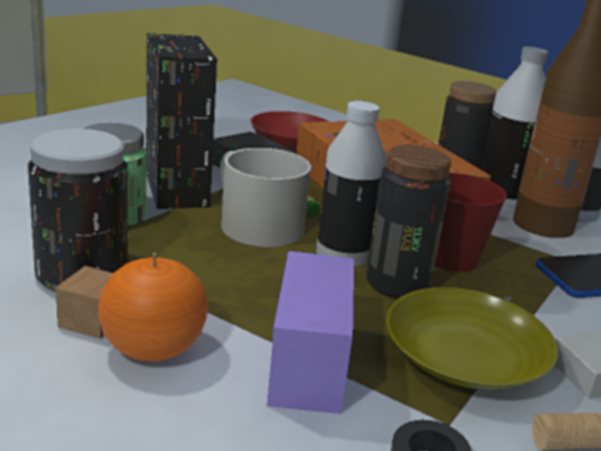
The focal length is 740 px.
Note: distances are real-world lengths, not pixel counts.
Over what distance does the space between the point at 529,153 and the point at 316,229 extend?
0.269m

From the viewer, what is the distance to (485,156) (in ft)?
3.018

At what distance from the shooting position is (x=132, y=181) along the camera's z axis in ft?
2.466

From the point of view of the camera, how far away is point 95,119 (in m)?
1.077

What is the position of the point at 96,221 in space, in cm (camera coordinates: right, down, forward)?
(-16.7, -0.4, 62.4)

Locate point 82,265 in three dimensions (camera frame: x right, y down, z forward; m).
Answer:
(-0.182, 0.033, 0.635)

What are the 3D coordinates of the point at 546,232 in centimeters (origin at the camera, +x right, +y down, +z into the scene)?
(29.0, 0.8, 85.3)

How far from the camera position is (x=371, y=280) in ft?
2.297

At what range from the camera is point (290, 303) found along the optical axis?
21.30 inches

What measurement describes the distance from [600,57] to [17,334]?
0.631 metres

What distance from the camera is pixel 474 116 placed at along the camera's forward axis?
947mm

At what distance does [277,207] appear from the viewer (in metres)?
0.750

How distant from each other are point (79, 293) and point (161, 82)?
26.8cm

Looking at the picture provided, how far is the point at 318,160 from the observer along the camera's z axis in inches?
36.44

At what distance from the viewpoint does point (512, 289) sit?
2.402 feet

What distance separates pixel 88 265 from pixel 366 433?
10.92 inches

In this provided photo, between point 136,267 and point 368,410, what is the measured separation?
0.202 meters
